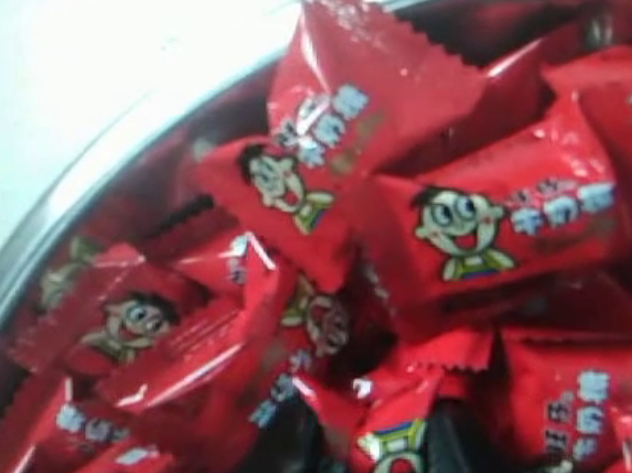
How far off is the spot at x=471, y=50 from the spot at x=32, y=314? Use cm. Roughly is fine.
around 9 cm
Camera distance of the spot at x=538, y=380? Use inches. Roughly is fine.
around 4 in
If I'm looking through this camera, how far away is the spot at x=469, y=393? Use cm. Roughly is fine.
around 11 cm
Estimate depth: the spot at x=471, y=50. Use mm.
around 121 mm
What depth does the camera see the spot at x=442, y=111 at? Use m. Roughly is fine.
around 0.11 m
